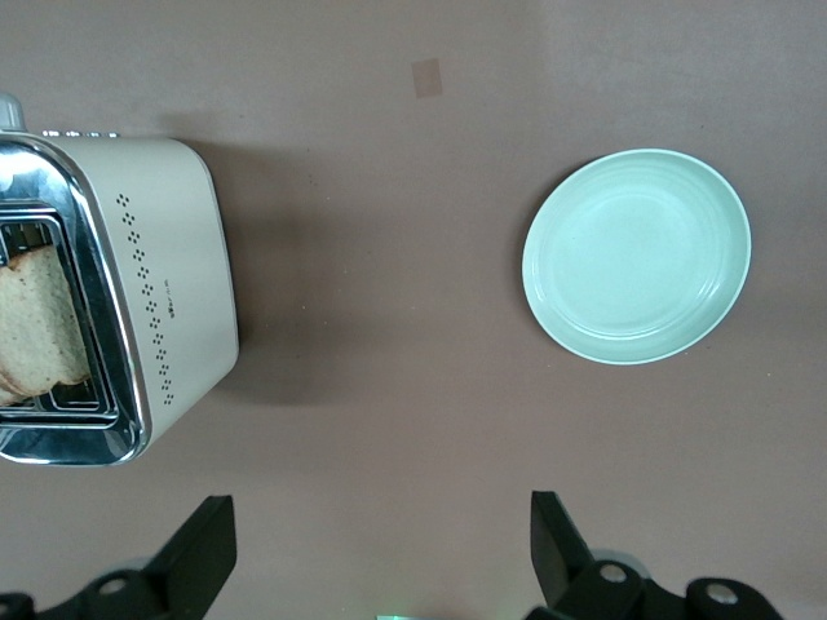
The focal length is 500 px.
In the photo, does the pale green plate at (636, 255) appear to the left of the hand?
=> No
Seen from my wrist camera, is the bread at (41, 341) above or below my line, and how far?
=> Up 28 millimetres
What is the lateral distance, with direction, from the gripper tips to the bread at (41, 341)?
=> Left 253 millimetres
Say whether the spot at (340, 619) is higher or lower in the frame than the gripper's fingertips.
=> Lower
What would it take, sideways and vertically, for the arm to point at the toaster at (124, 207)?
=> Left 198 millimetres, then up 122 millimetres
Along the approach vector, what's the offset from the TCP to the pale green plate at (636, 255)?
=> 308 millimetres
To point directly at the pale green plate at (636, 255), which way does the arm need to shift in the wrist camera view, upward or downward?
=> Up
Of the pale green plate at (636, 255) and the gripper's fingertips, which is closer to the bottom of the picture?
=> The gripper's fingertips
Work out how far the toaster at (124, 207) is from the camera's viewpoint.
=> 352 millimetres
